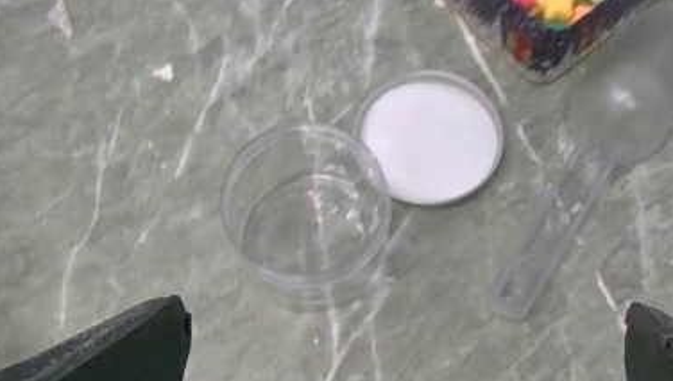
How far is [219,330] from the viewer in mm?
420

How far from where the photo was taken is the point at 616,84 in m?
0.450

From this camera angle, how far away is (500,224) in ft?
1.411

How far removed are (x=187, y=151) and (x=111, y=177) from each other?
44mm

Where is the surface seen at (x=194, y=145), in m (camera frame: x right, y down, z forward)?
(-0.081, -0.025, 0.464)

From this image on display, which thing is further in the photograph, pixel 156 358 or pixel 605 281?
pixel 605 281

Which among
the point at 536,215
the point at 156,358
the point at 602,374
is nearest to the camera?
the point at 156,358

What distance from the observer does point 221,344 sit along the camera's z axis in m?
0.417

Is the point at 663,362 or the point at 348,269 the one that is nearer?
the point at 663,362

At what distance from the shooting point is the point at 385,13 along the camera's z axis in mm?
491

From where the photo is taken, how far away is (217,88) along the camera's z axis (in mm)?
478

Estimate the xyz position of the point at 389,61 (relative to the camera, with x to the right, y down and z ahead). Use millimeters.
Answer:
(34, -78, 477)

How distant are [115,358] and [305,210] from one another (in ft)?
1.058

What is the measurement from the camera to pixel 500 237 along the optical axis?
427 mm

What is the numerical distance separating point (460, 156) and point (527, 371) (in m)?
0.128

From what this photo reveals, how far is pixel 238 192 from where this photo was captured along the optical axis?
1.477 ft

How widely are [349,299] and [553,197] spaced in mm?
129

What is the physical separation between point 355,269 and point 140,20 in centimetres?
21.1

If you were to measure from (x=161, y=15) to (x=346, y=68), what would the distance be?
0.397 feet

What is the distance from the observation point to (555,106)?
45.6cm

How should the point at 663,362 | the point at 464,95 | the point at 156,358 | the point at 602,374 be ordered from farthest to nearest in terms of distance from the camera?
the point at 464,95 → the point at 602,374 → the point at 156,358 → the point at 663,362

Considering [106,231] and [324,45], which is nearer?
[106,231]

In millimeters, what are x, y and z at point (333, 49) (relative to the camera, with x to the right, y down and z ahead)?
(0, -86, 482)
